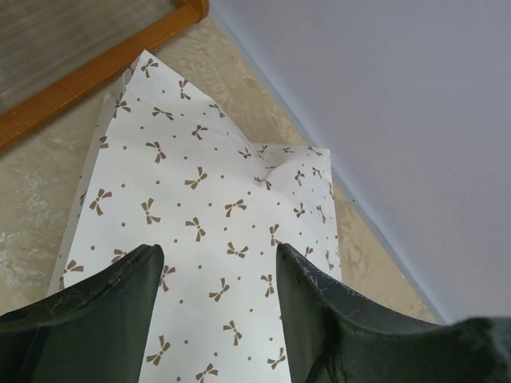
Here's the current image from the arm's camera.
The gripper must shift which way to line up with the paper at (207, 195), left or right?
left
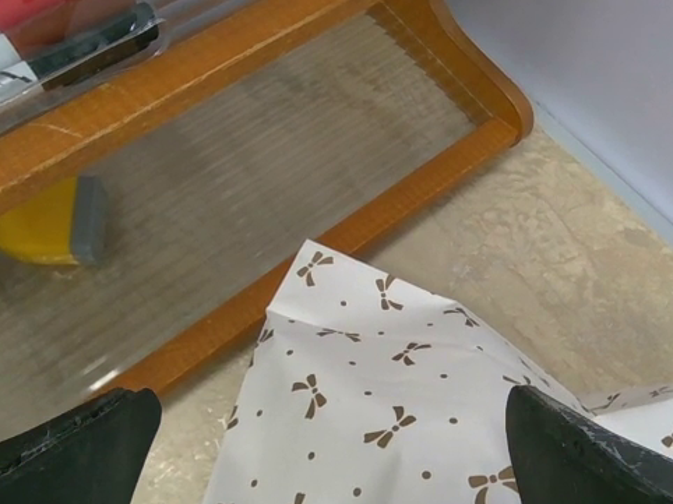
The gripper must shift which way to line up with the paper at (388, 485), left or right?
right
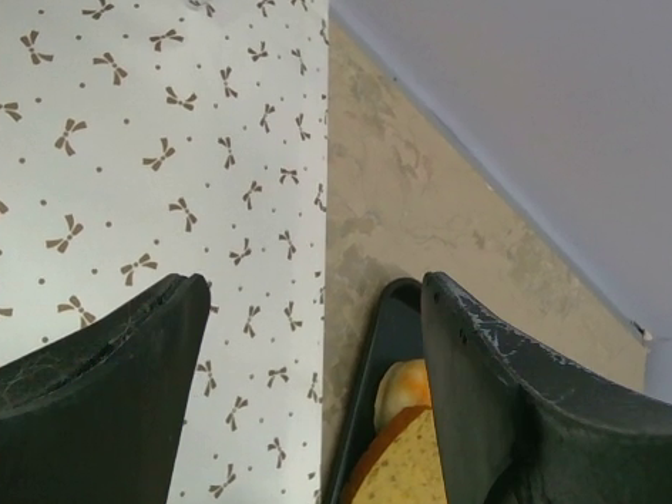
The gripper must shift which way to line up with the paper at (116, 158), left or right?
left
